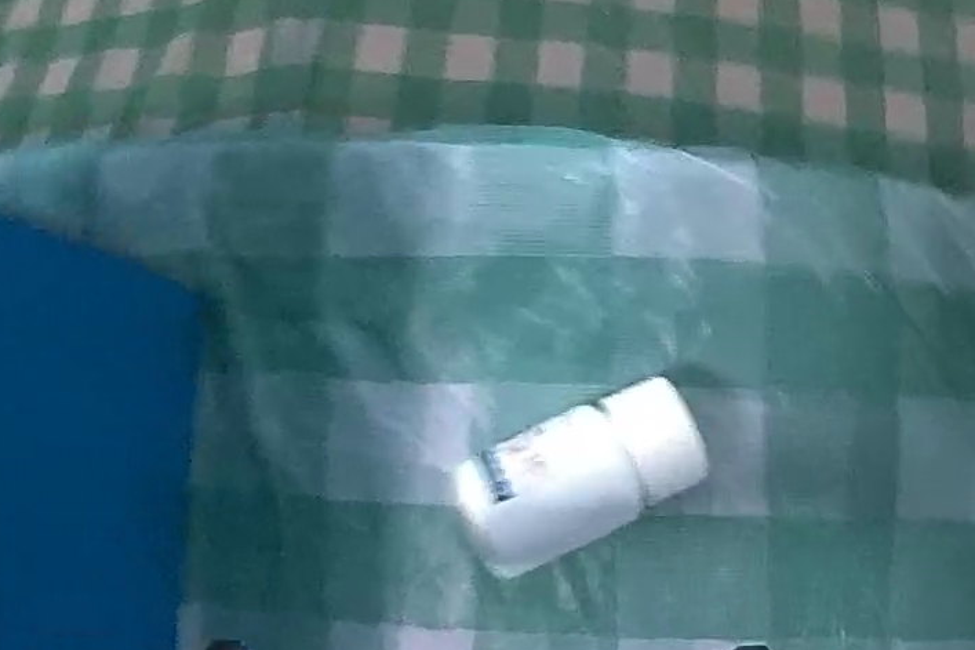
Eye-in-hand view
Suppose the box at (43, 341) gets bumped leftward in the photo. Does that move it toward the centre?
no
If you stood opposite the camera facing the lens, which side is the box at (43, 341) on, right or left?
right
